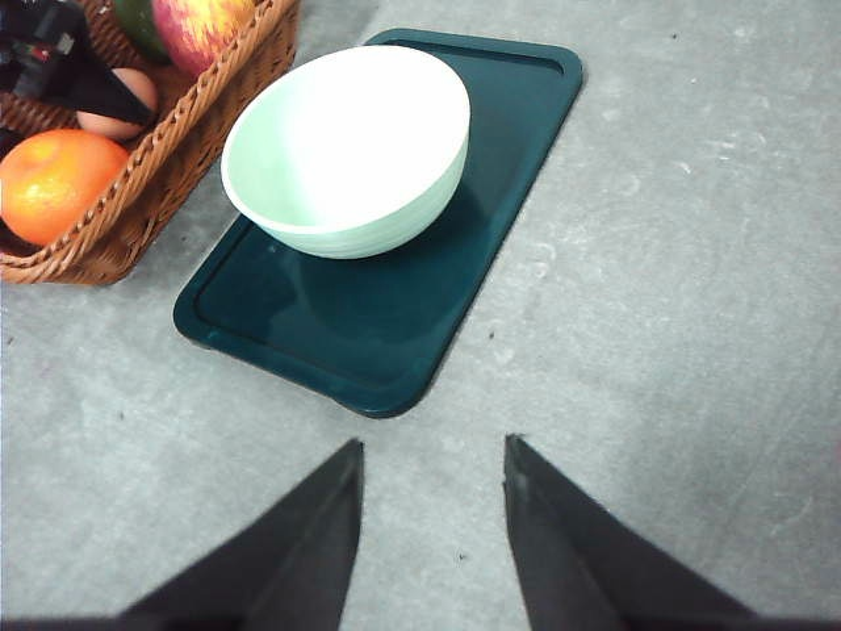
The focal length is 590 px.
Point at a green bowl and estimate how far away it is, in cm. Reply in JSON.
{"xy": [346, 145], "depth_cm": 36.3}
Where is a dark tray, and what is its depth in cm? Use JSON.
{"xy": [396, 327], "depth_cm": 31.3}
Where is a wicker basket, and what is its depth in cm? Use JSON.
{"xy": [196, 130], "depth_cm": 38.0}
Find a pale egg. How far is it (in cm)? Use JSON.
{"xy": [139, 90], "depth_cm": 40.4}
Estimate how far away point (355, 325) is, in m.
0.319
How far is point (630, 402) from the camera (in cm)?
27.2
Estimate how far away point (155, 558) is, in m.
0.282
